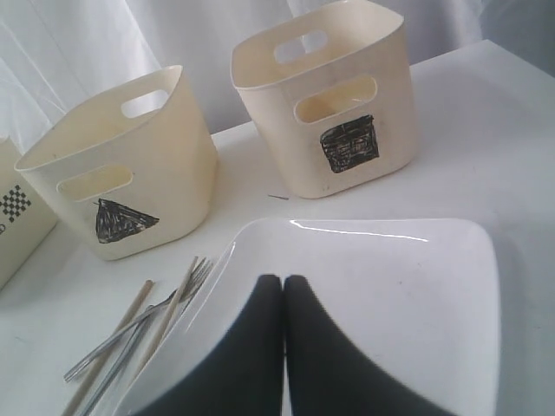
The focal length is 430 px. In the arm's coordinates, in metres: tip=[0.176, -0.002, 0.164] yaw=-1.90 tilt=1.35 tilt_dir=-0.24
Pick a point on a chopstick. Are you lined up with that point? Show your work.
Chopstick: pixel (78, 398)
Going straight down, the gripper lands: below the picture
Error right in the picture ~ -0.239 m
Error up in the picture ~ 0.119 m
Picture right, in the arm's axes = (cos(yaw), sin(yaw)) = (cos(-1.90), sin(-1.90)) = (-0.323, -0.946)
Picture up, in the arm's axes = (-sin(yaw), cos(yaw)) = (0.946, -0.323)
Move = error right * picture right + error up * picture up = -0.239 * (-0.323, -0.946) + 0.119 * (0.946, -0.323) = (0.190, 0.188) m
Target = tip + move = (0.176, -0.002) + (0.190, 0.188) = (0.366, 0.186) m
Distance to move = sqrt(0.190**2 + 0.188**2) = 0.267 m
Lined up (within 0.02 m)? 0.267 >= 0.02, so no
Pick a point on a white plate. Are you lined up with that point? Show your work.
White plate: pixel (409, 288)
Going straight down, the gripper lands: below the picture
Error right in the picture ~ 0.043 m
Error up in the picture ~ 0.146 m
Picture right, in the arm's axes = (cos(yaw), sin(yaw)) = (cos(-1.90), sin(-1.90)) = (-0.323, -0.946)
Picture up, in the arm's axes = (-sin(yaw), cos(yaw)) = (0.946, -0.323)
Move = error right * picture right + error up * picture up = 0.043 * (-0.323, -0.946) + 0.146 * (0.946, -0.323) = (0.124, -0.088) m
Target = tip + move = (0.176, -0.002) + (0.124, -0.088) = (0.300, -0.090) m
Distance to move = sqrt(0.124**2 + (-0.088)**2) = 0.152 m
Lined up (within 0.02 m)? 0.152 >= 0.02, so no
